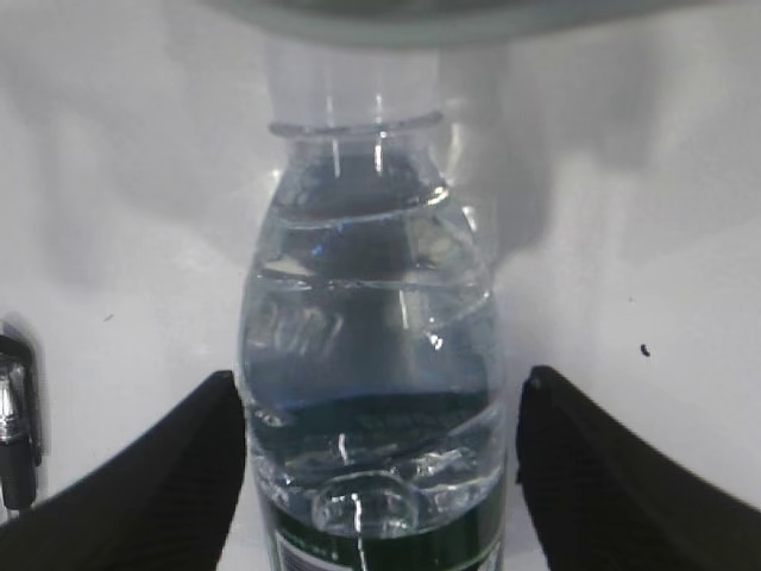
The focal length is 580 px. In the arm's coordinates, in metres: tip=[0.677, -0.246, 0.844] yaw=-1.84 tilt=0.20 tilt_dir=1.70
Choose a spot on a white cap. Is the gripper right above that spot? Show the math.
White cap: at (324, 86)
Where the gripper would land: (397, 308)
Error right in the image ≈ -0.020 m
Error up in the image ≈ 0.050 m
Image right, in the arm's axes = (cos(yaw), sin(yaw)) = (cos(-1.84), sin(-1.84)) = (-0.266, -0.964)
Image up, in the arm's axes = (-sin(yaw), cos(yaw)) = (0.964, -0.266)
Move = error right × image right + error up × image up = -0.020 × (-0.266, -0.964) + 0.050 × (0.964, -0.266) = (0.054, 0.006) m
Target = tip + move = (0.677, -0.246) + (0.054, 0.006) = (0.731, -0.240) m
Distance to move = √(0.054² + 0.006²) = 0.054 m
Lined up (within 0.02 m)? 0.054 ≥ 0.02, so no
